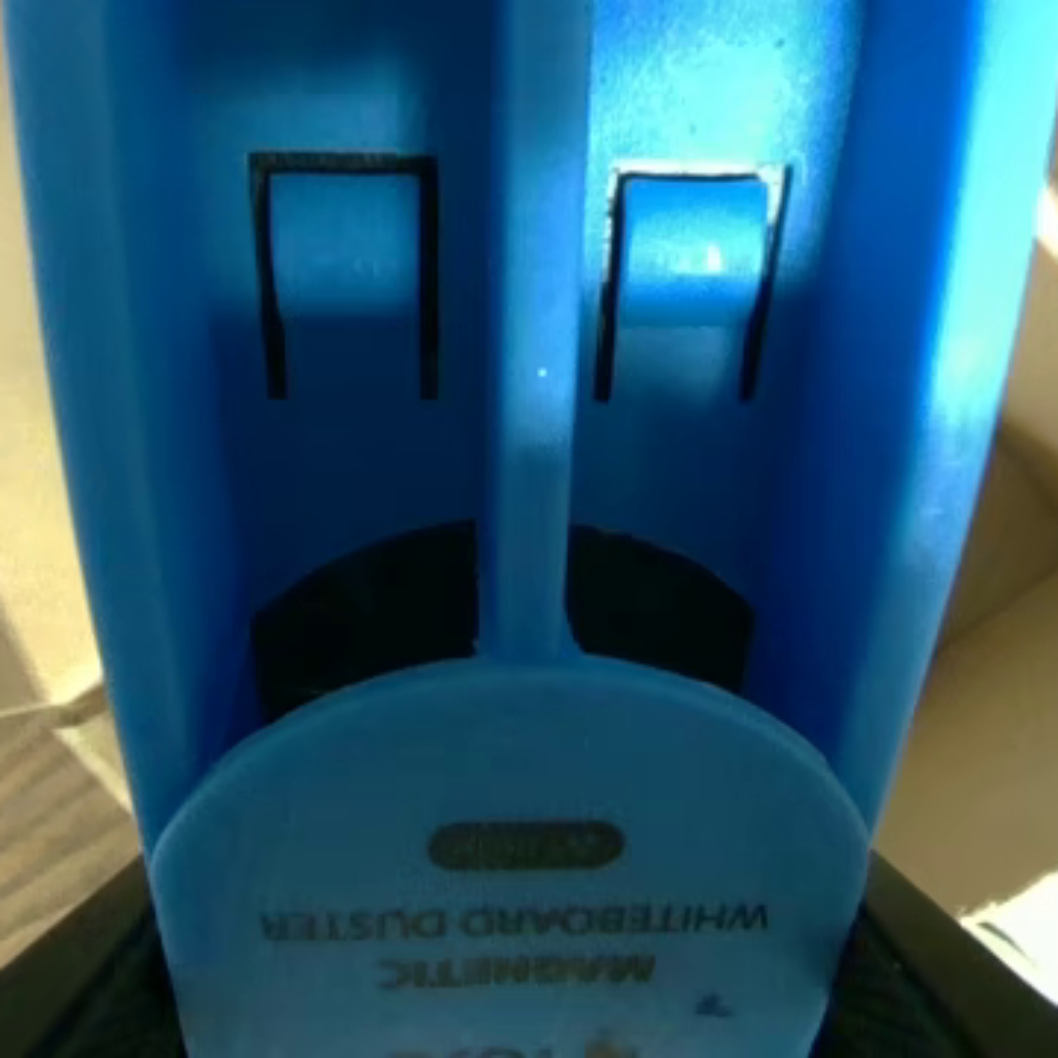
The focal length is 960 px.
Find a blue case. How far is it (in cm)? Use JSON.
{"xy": [533, 277], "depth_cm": 5.4}
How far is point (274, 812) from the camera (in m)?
0.063
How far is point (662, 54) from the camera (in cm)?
6.0
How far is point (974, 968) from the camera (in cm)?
6.4
